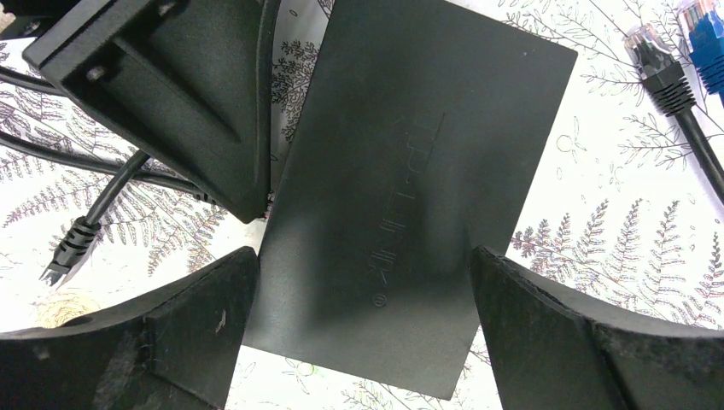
What's the camera depth reading for point (586, 254)?
[A] 186 mm
[B] 100 mm
[C] 29 mm
[D] 53 mm
[A] 186 mm
Depth to point (621, 354), please.
[A] 33 mm
[B] 18 mm
[C] 61 mm
[C] 61 mm
In terms of distance to the camera, which is greater: point (462, 71) or point (633, 40)?
[A] point (633, 40)
[B] point (462, 71)
[A] point (633, 40)
